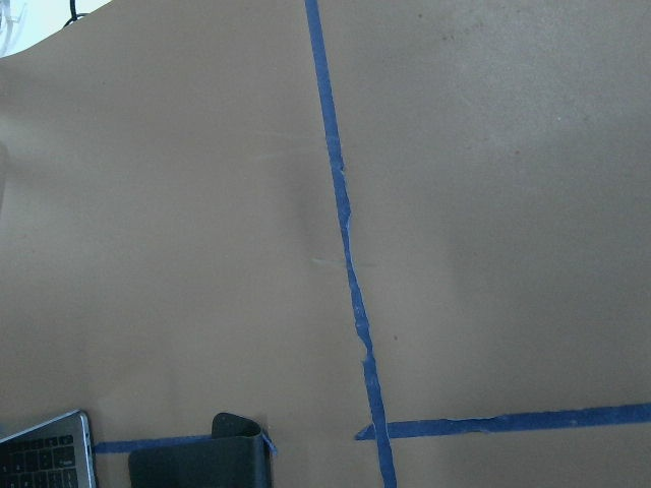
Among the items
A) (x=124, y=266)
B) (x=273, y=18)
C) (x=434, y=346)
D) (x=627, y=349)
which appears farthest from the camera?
(x=124, y=266)

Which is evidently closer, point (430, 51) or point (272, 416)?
point (430, 51)

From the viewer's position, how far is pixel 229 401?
0.35 meters

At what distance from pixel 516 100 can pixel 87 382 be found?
40.9 cm

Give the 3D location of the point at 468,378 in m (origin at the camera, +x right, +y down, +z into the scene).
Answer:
(0.086, 0.083, 0.287)

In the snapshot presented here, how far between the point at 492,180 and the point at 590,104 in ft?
0.23

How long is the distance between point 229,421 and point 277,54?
281 millimetres

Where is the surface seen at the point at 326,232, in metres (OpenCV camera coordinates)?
(-0.001, -0.007, 0.334)

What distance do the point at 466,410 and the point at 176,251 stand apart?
0.25 meters

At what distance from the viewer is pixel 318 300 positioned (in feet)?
1.09

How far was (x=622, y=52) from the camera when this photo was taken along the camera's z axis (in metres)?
0.27

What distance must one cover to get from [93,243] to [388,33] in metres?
0.31

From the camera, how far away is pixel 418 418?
0.974 ft

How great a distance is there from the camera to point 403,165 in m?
0.32

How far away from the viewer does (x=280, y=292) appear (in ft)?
1.13

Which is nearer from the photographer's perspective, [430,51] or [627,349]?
[627,349]

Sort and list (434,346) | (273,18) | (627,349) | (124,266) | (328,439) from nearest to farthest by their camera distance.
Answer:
1. (627,349)
2. (434,346)
3. (328,439)
4. (273,18)
5. (124,266)

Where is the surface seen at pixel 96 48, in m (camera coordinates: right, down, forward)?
(-0.219, -0.185, 0.446)

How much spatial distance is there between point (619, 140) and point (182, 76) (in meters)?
0.33

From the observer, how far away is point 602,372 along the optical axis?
0.26m

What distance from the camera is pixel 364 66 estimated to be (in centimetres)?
33.3

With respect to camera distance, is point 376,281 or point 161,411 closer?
point 376,281

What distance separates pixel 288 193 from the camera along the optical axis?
1.145 ft
